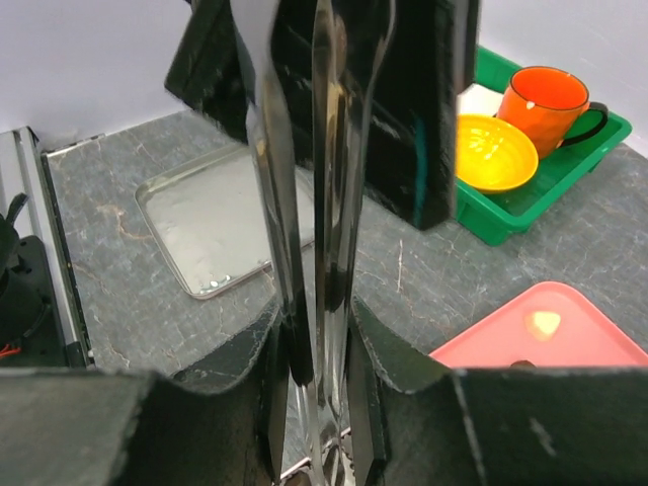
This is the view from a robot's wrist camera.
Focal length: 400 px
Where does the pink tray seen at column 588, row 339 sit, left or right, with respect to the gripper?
Right.
